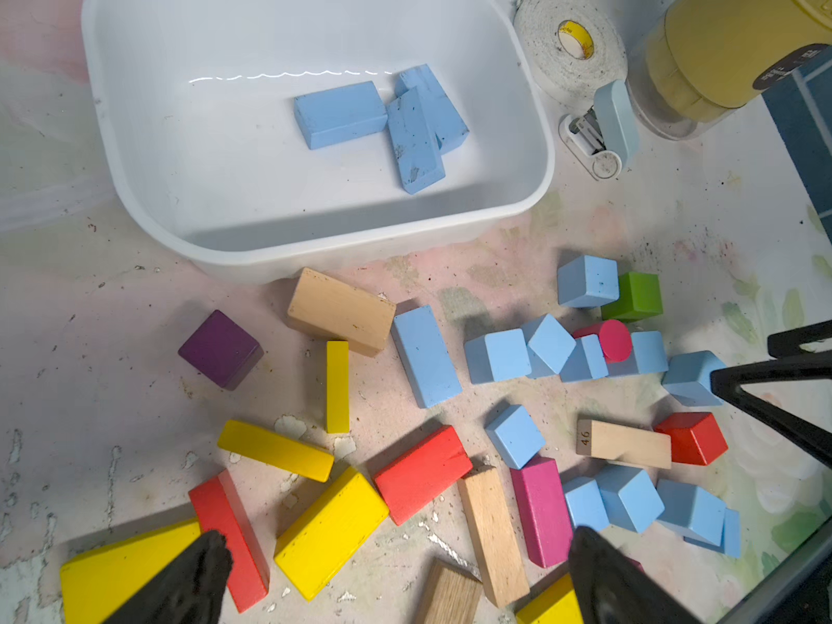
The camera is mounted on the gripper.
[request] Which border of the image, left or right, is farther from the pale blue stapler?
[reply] Left.
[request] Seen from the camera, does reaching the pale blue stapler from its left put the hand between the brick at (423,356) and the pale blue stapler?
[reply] Yes.
